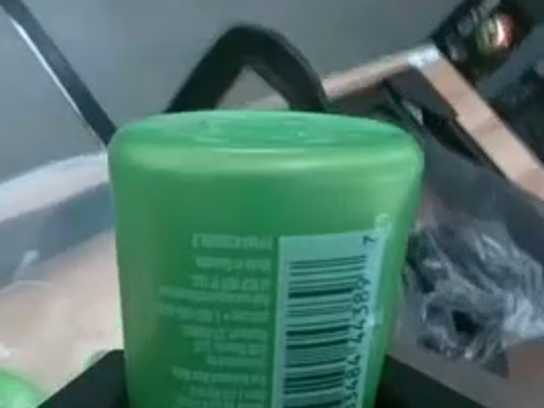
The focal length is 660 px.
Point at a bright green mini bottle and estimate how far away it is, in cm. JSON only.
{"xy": [264, 197], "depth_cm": 7.0}
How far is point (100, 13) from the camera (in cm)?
189.0
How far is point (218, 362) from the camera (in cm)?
7.7
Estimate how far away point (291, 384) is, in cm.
7.7
